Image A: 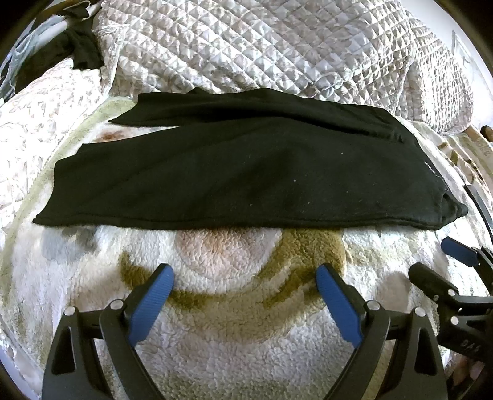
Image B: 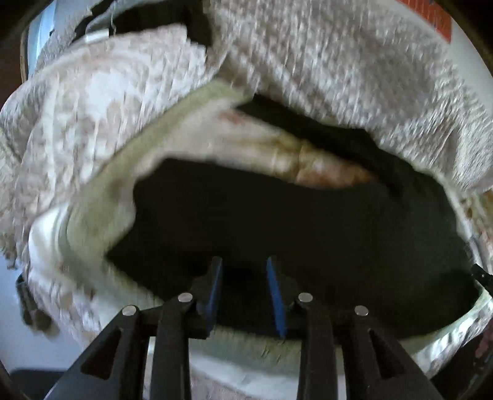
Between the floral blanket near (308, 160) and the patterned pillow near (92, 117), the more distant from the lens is the floral blanket.
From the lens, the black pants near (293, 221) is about 6.9 in away.
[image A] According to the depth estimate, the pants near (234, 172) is 6.1 in from the camera.
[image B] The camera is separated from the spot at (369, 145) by 12.0 in.
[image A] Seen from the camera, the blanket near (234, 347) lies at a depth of 3.2 in.
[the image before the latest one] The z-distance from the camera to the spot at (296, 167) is 6.4 in.
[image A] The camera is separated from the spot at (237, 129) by 8.3 in.
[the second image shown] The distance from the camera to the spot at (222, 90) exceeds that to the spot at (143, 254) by 9.5 in.
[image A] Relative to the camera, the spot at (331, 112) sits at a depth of 11.6 in.
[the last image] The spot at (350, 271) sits 6.0 in from the camera.
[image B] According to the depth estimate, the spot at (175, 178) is 7.3 in from the camera.
